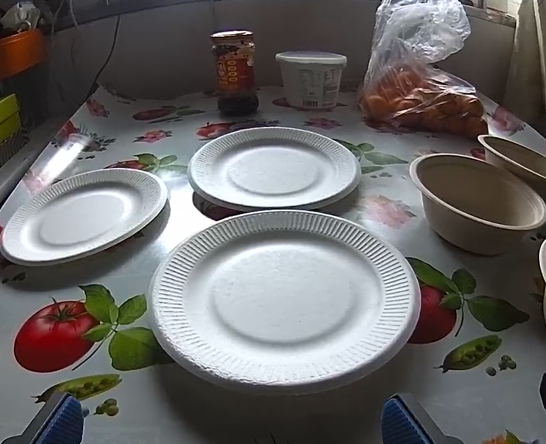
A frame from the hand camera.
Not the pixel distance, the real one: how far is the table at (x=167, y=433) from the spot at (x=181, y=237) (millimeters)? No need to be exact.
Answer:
roughly 179 mm
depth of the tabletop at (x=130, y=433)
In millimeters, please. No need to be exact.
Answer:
roughly 171 mm
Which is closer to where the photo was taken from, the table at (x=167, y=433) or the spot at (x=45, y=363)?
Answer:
the table at (x=167, y=433)
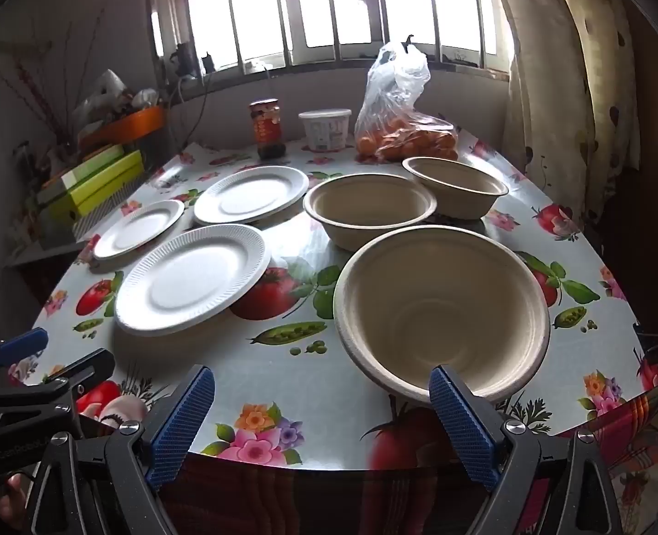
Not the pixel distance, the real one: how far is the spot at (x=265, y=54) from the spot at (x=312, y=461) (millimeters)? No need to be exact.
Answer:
roughly 920 mm
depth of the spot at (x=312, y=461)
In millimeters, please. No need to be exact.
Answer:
roughly 126 mm
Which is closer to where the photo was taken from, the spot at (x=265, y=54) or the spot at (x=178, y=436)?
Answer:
the spot at (x=178, y=436)
